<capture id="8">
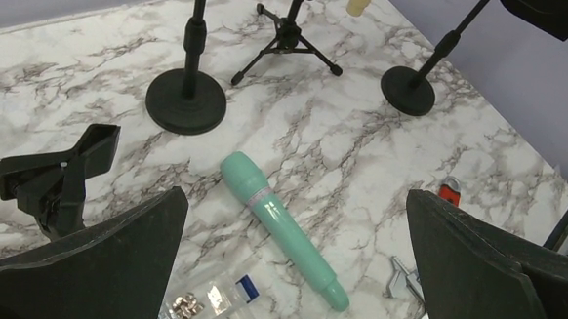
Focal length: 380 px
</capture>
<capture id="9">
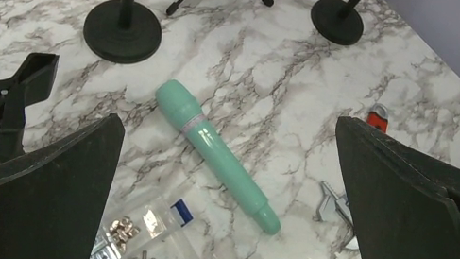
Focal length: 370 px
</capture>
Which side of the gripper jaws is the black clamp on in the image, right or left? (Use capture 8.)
left

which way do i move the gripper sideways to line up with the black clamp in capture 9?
left

